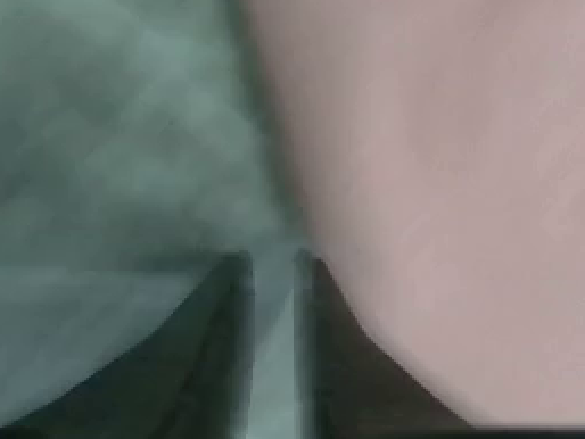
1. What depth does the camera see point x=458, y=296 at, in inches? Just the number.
7.0
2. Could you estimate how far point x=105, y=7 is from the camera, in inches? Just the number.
5.2
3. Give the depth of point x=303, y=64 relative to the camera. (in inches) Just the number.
5.7
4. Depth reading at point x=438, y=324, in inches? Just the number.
7.1
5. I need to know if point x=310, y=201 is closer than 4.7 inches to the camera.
no
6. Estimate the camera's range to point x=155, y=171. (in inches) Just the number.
5.8
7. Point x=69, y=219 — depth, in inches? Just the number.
5.7
